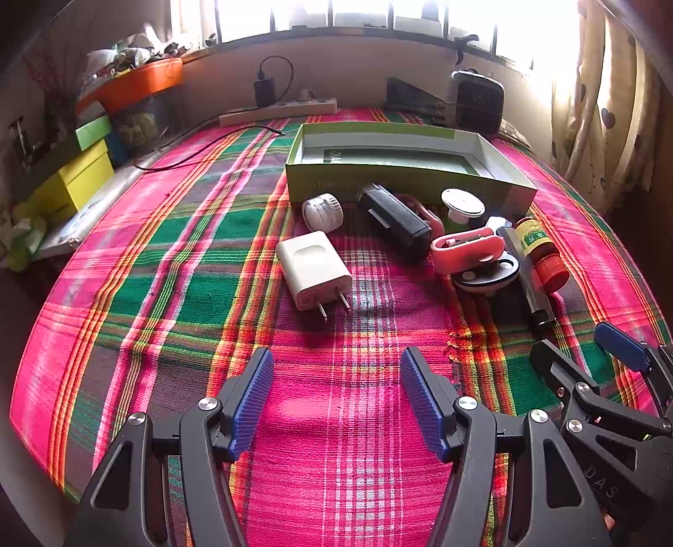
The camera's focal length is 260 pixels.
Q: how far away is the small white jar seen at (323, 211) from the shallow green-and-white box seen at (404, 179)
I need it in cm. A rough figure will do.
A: Roughly 8 cm.
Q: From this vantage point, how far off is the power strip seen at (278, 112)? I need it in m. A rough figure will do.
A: Roughly 0.44 m.
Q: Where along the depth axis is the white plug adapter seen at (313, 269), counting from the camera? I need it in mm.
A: Roughly 137 mm.
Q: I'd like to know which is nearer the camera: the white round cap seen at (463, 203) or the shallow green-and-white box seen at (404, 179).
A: The white round cap.
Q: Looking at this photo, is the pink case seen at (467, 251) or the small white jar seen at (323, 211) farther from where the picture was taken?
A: The small white jar.
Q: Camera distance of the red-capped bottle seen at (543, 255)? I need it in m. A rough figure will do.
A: Roughly 0.14 m.
